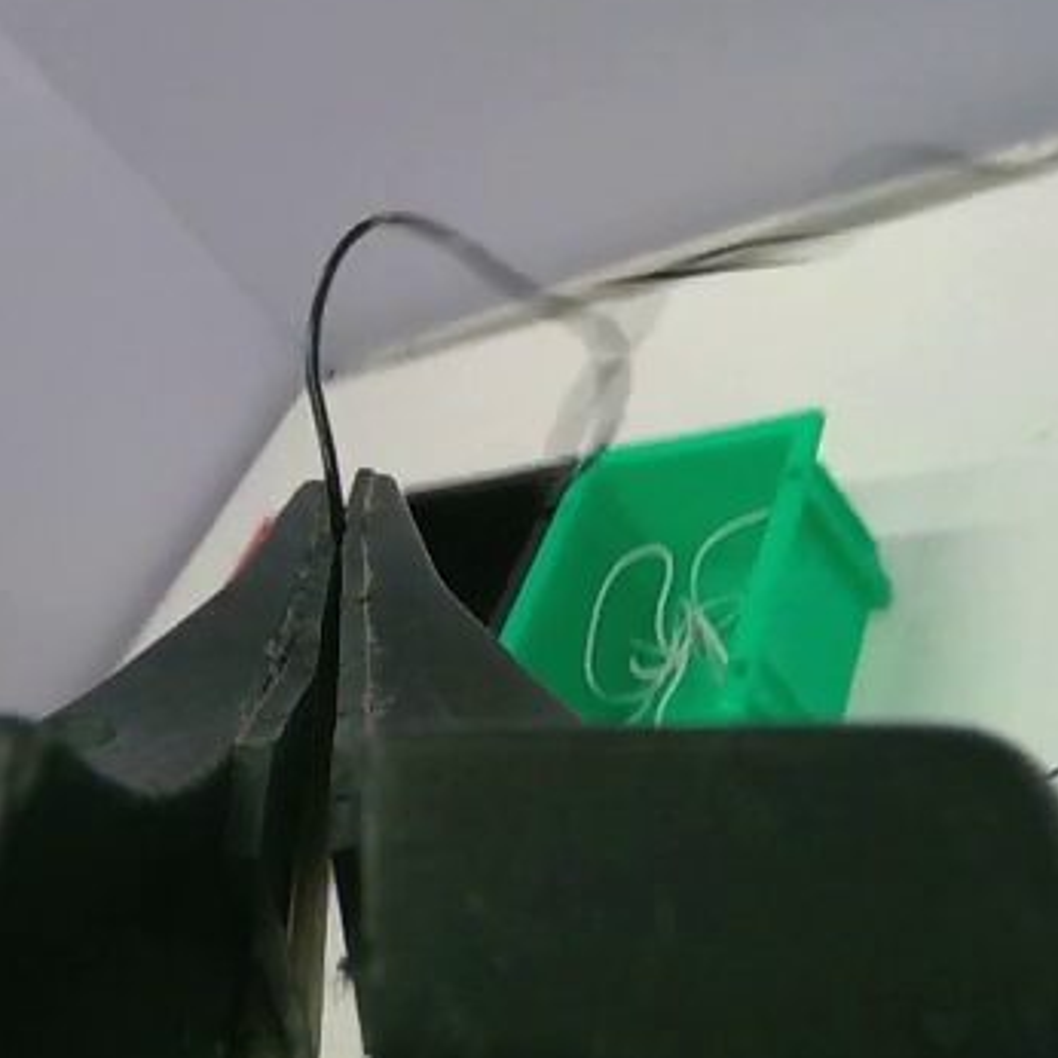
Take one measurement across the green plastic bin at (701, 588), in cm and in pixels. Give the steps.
Real span ~ 13.9 cm
Opposite edges: (528, 575), (879, 565)
Span in the image = sqrt((879 - 528)**2 + (575 - 565)**2) = 351 px
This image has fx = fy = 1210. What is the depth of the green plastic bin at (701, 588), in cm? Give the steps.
Depth = focal length * real span / span in the image = 1210 * 13.9 / 351 = 47.9 cm
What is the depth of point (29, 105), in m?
0.954
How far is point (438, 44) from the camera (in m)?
0.782
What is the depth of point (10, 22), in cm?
93.5
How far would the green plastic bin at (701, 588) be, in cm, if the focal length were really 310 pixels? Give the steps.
Depth = focal length * real span / span in the image = 310 * 13.9 / 351 = 12.3 cm
